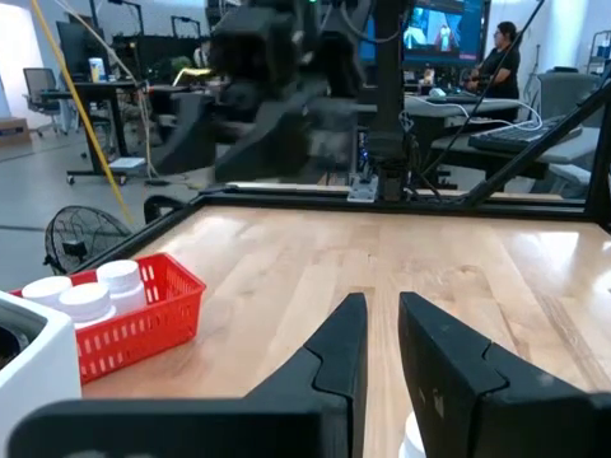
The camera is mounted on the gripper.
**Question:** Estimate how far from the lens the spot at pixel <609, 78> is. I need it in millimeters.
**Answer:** Looks like 629 millimeters.

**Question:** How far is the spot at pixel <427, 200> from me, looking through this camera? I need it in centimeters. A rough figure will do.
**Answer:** Close to 78 centimeters.

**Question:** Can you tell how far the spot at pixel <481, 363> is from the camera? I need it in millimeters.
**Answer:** 64 millimeters.

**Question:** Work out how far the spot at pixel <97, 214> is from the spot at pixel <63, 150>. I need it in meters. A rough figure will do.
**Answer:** Estimated: 3.98 meters.

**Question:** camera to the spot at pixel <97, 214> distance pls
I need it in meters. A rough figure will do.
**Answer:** Roughly 1.82 meters.

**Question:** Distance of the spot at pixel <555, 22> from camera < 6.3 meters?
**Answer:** yes

